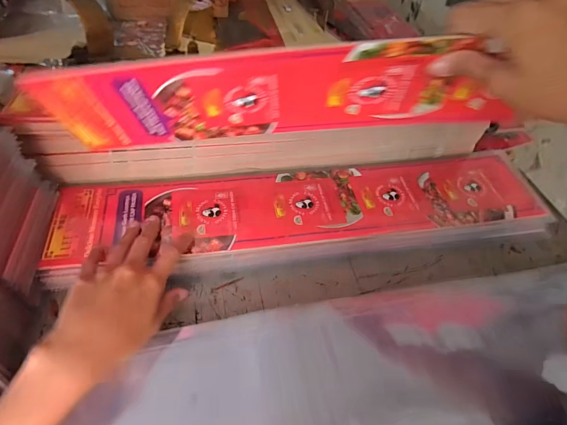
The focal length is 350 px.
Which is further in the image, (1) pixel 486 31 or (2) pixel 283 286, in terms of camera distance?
(2) pixel 283 286

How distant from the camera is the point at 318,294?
35.9 centimetres

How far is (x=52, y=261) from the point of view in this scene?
1.080ft

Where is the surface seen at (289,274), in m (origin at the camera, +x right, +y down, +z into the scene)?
(0.006, 0.067, 0.373)

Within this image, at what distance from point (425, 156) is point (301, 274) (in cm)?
24.8

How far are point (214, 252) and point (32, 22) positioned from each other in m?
0.717

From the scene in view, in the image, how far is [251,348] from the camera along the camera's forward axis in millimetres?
295

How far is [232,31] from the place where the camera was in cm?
77.0

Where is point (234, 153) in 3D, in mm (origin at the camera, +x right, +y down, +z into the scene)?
(-58, -69, 408)

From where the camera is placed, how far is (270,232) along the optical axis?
38.3cm

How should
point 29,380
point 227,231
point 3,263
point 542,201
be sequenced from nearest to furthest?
point 29,380 → point 3,263 → point 227,231 → point 542,201

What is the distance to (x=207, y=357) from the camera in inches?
11.46

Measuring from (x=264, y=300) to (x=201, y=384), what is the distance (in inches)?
3.94

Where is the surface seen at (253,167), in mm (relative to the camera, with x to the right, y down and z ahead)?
(-38, -55, 426)

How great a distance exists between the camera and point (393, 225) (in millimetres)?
403

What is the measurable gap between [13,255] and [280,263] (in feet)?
0.825

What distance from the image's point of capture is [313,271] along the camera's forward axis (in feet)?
1.233

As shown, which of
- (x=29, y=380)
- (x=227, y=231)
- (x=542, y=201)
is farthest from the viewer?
(x=542, y=201)

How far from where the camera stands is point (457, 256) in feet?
1.305

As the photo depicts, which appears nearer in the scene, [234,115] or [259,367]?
[259,367]

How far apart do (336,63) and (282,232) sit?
0.183m

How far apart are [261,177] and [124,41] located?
50.4cm

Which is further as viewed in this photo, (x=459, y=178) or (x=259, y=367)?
(x=459, y=178)
